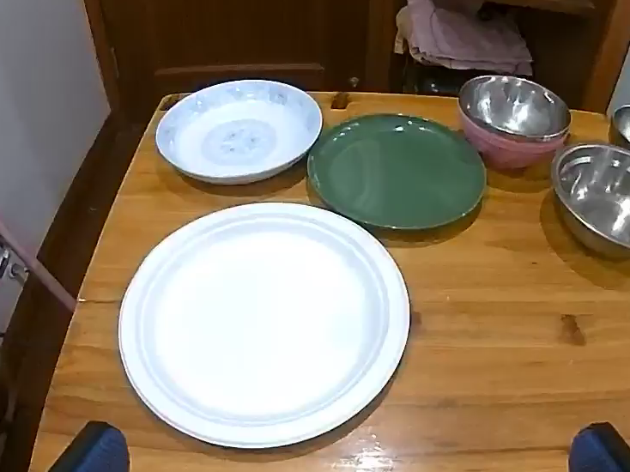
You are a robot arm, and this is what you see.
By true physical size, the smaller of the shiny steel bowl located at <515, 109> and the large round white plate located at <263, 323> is the shiny steel bowl.
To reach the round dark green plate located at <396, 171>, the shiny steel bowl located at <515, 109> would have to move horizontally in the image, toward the left.
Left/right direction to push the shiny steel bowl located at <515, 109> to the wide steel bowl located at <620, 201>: right.
